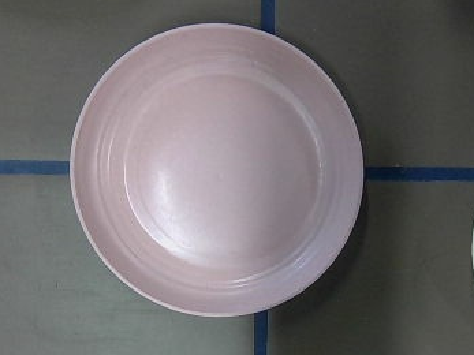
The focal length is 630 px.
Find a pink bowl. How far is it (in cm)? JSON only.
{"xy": [219, 156], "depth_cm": 45.4}
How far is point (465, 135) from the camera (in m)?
0.463
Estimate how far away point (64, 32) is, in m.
0.438
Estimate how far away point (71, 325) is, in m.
0.481
